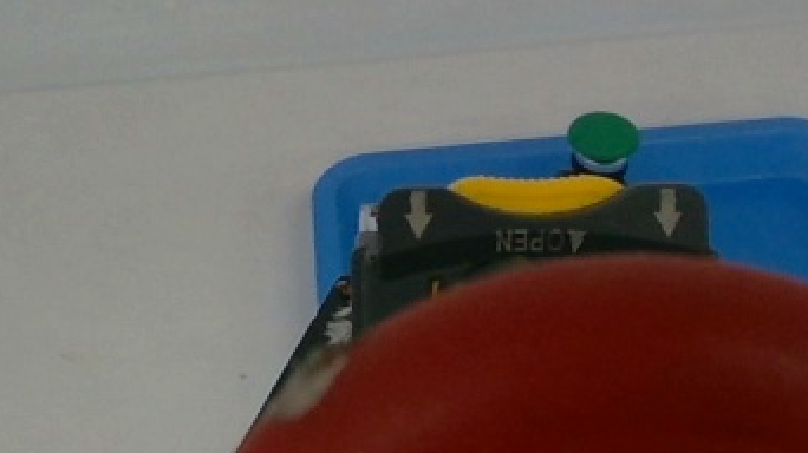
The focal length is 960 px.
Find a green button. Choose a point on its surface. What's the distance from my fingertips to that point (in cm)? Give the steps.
Where the fingertips would meet: at (508, 317), depth ≈ 10.0 cm
Green button: at (603, 138), depth ≈ 50.5 cm
Forward = object depth - fingertip depth = 50.5 - 10.0 = 40.5 cm
Right of the fingertips ≈ 8.5 cm
Down from the fingertips ≈ -0.3 cm
Total distance = √(forward² + right² + down²) = √(40.5² + 8.5² + (-0.3)²) = 41.4 cm
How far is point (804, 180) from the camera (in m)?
0.590
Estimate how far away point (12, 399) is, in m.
0.469
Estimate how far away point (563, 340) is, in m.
0.071
